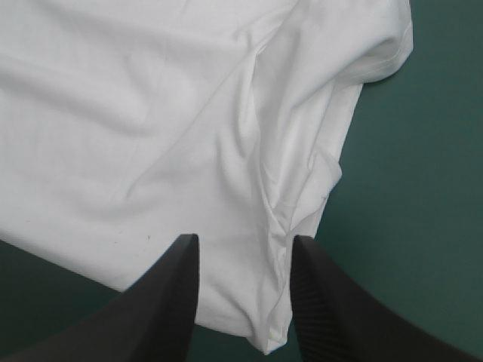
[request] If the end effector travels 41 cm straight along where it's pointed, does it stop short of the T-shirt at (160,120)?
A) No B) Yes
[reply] A
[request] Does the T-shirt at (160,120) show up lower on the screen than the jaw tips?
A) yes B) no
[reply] B
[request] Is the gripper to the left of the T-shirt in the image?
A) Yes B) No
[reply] B
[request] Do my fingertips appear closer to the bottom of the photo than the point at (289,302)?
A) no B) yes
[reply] A
